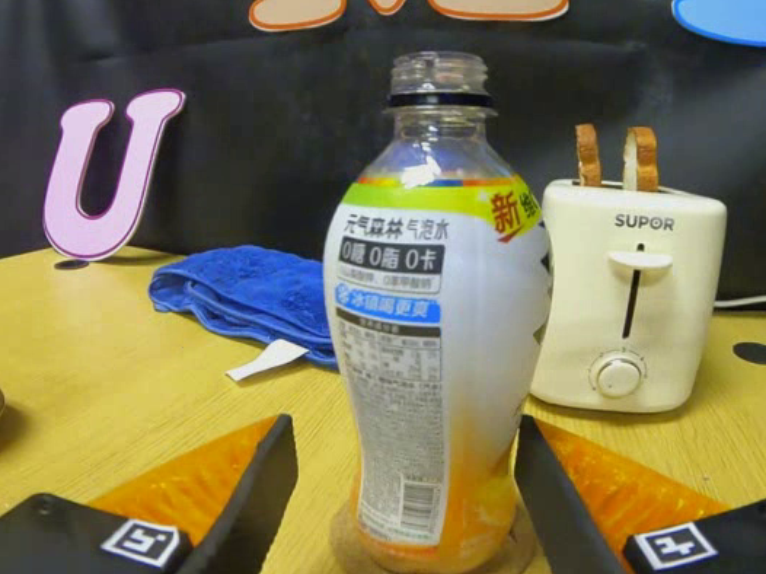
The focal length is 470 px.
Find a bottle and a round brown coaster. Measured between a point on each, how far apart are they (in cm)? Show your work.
Bottle: at (439, 267), depth ≈ 9.7 cm
Round brown coaster: at (497, 573), depth ≈ 14.1 cm
Gap in the image plane ≈ 15.6 cm
Depth gap = 14.1 - 9.7 = 4.4 cm
Straight-line distance = √(gap in the image plane² + depth gap²) = √(15.6² + 4.4²) = 16.2 cm
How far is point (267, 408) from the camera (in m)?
0.284
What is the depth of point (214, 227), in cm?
63.4
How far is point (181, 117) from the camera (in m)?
0.603
